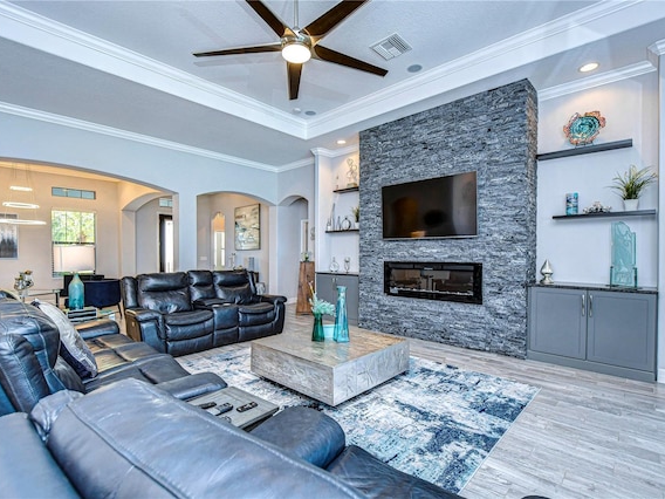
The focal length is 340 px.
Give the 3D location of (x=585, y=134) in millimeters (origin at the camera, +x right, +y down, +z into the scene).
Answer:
(2968, -1350, 3898)

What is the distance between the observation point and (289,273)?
323 inches

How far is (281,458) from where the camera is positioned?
53 centimetres

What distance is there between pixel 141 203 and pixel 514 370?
8851 millimetres

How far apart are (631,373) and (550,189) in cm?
218

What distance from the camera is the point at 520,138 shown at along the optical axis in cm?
395

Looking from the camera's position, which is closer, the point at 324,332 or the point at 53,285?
the point at 324,332

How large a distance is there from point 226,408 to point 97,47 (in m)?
4.02

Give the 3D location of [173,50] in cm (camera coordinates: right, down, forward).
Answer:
(-174, -219, 375)

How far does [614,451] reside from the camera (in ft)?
6.96

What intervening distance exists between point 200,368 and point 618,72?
5.65m

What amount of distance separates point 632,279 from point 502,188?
5.37ft

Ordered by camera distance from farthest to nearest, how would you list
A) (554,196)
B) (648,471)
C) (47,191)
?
(47,191) > (554,196) > (648,471)

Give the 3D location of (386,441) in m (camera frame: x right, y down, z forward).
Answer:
(0.36, 1.27, 2.24)

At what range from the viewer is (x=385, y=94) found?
183 inches

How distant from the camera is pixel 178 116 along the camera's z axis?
485 cm

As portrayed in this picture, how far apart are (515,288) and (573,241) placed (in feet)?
2.99

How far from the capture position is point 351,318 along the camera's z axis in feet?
18.9

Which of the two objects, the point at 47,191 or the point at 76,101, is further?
the point at 47,191

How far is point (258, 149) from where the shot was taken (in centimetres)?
637

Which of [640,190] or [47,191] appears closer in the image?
[640,190]

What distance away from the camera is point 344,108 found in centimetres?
515

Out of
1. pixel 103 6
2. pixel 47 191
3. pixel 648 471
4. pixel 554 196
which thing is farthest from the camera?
pixel 47 191
